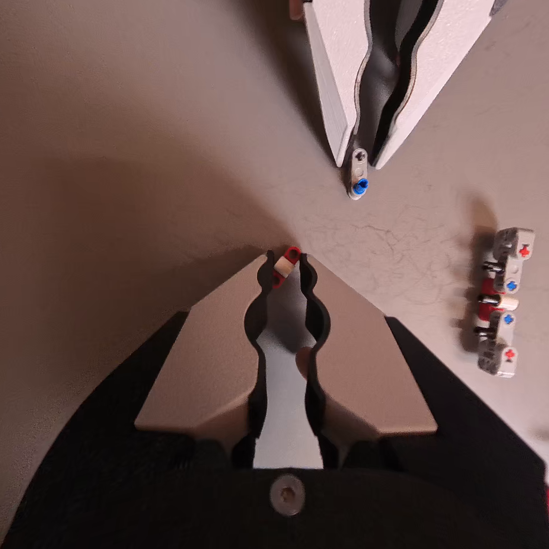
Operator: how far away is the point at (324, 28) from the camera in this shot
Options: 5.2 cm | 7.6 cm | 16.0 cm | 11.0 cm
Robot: 11.0 cm
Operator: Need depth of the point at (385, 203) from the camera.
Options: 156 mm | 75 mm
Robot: 156 mm
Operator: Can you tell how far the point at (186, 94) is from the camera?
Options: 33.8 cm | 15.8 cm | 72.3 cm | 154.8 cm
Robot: 15.8 cm
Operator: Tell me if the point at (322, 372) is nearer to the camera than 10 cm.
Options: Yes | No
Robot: Yes
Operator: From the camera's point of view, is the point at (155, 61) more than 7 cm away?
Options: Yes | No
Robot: Yes
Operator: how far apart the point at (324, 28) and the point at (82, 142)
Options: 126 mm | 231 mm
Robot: 126 mm
